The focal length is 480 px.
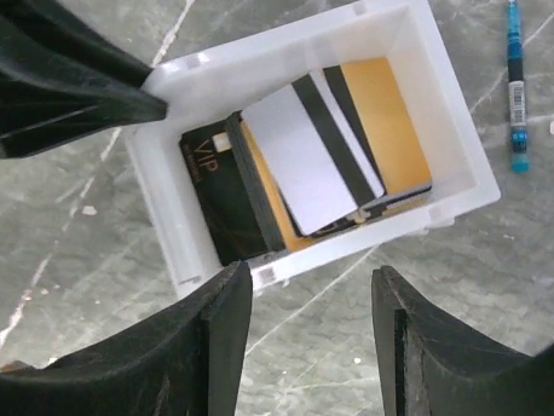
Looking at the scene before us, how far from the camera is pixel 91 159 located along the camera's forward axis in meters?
0.33

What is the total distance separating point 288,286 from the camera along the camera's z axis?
0.31 m

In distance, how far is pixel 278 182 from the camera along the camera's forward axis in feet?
0.94

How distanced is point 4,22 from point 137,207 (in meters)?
0.16

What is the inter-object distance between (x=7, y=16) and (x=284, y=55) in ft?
0.40

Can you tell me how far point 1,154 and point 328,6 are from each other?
8.54 inches

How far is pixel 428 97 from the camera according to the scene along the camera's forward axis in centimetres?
25.6

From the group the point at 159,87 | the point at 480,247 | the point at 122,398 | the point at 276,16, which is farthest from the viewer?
the point at 276,16

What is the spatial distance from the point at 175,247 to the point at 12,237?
0.13m

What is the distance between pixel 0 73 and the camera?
0.582 feet

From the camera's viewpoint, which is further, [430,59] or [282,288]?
[282,288]

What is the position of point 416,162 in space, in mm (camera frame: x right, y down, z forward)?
(84, -27, 281)

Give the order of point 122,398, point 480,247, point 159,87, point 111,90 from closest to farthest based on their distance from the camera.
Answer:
1. point 122,398
2. point 111,90
3. point 159,87
4. point 480,247

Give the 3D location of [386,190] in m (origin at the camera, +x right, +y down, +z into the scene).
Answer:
(0.066, -0.011, 0.280)

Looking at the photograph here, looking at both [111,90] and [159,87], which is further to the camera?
[159,87]

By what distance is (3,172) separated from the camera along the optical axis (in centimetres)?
33.6

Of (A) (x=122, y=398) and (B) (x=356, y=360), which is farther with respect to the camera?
(B) (x=356, y=360)

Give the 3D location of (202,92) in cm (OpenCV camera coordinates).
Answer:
(-4.0, -6.3, 26.5)

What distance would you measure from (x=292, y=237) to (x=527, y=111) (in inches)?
7.12

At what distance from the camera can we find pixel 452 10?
315 millimetres

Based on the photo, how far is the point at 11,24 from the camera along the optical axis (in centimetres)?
18.2

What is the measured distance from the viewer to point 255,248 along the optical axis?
30.2 centimetres

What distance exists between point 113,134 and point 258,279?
0.537 feet
